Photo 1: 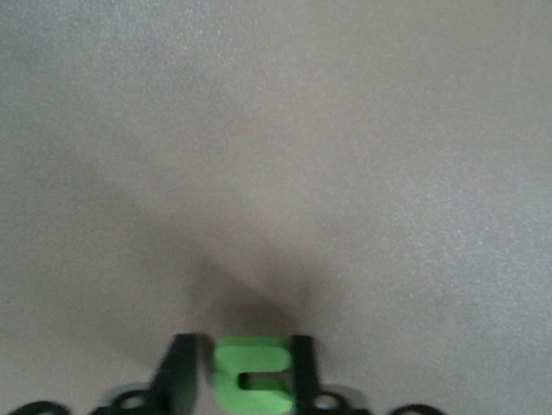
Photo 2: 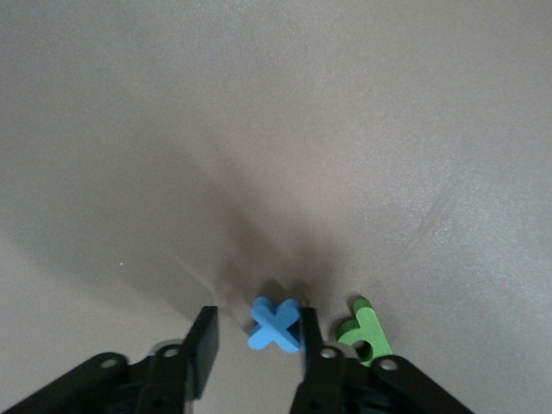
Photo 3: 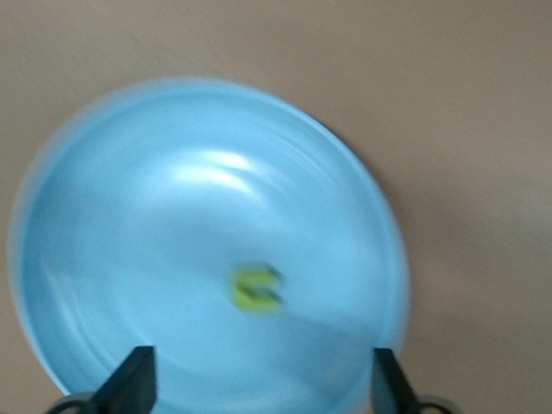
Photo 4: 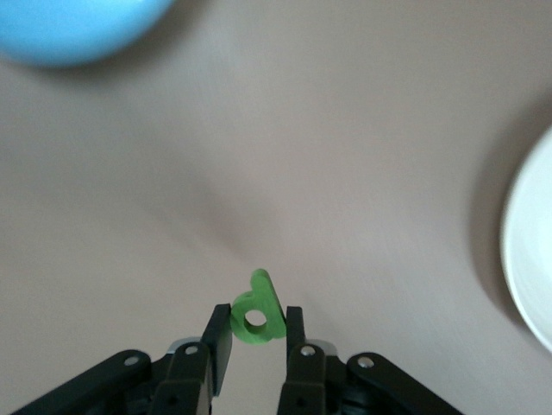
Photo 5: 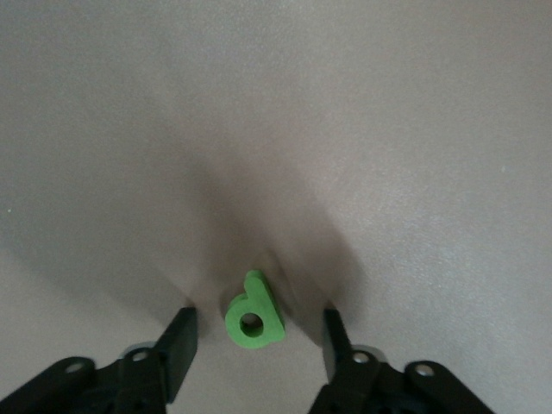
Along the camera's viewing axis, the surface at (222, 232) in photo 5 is 14.4 centimetres out.
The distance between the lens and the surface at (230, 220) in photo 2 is 14.9 centimetres.
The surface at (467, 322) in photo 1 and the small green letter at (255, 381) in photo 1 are 6.9 centimetres apart.
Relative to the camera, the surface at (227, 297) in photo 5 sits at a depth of 15.0 centimetres.
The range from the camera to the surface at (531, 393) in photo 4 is 24.9 centimetres.
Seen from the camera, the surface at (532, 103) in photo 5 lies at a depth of 12.8 centimetres.
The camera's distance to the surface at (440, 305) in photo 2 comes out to 15.2 centimetres.
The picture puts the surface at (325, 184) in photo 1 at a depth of 15.2 centimetres.
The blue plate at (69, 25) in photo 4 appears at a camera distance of 21.6 centimetres.
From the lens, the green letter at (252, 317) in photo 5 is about 14.8 centimetres away.
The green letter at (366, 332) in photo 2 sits 14.9 centimetres from the camera.
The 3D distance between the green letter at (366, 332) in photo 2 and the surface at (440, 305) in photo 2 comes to 3.7 centimetres.
